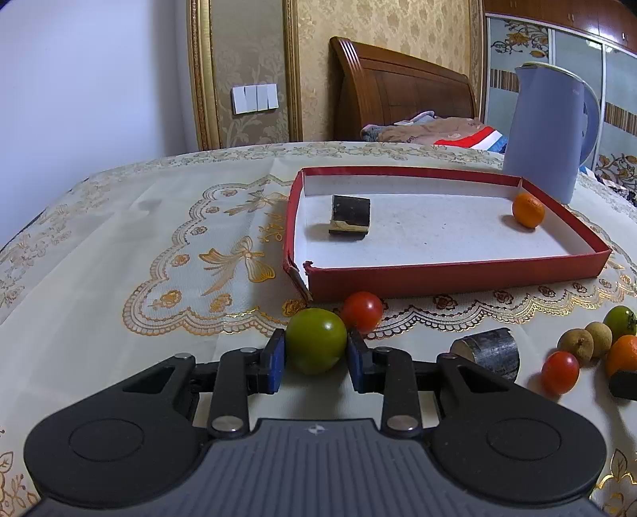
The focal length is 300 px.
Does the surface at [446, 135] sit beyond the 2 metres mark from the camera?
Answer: no
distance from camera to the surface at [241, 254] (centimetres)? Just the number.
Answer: 24.8
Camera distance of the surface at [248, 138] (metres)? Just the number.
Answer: 0.912
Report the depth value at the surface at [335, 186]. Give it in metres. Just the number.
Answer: 0.343
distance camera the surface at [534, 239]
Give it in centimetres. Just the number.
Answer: 26.7
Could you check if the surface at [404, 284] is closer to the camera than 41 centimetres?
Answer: yes
